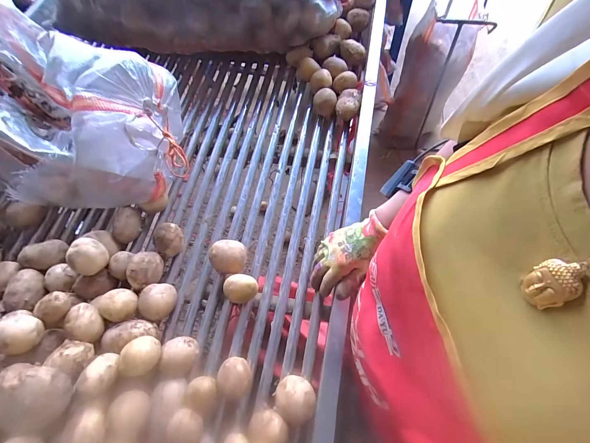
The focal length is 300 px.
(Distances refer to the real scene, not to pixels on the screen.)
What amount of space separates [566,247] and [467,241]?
5.1 centimetres

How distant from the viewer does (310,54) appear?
2.438 ft

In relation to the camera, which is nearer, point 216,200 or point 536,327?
point 536,327

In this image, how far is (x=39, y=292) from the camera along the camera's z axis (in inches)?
19.92

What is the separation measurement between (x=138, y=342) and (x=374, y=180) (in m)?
1.49

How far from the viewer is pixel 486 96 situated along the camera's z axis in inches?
9.06

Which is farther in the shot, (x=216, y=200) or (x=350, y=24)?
(x=350, y=24)

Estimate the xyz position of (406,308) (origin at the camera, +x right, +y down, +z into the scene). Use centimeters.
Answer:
(9.6, 7.6, 25.9)

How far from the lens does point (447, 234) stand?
0.21 meters

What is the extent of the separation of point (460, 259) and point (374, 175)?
156.7cm

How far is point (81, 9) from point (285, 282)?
832mm

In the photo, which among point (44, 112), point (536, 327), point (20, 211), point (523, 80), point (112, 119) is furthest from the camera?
point (44, 112)

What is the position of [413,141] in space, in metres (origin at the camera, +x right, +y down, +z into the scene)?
(0.666, -0.446, 1.680)

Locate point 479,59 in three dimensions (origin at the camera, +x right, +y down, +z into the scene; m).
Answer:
(1.298, -1.140, 2.113)

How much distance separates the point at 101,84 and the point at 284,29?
41.5 cm

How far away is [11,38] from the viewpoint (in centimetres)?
66.4

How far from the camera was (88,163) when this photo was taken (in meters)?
0.55

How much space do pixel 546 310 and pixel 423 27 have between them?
4.893ft

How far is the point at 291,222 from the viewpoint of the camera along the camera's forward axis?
4.888 ft

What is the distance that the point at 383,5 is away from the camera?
45.38 inches

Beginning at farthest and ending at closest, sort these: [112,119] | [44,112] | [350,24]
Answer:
[350,24], [44,112], [112,119]

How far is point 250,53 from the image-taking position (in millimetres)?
774

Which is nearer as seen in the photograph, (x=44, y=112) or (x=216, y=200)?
(x=216, y=200)
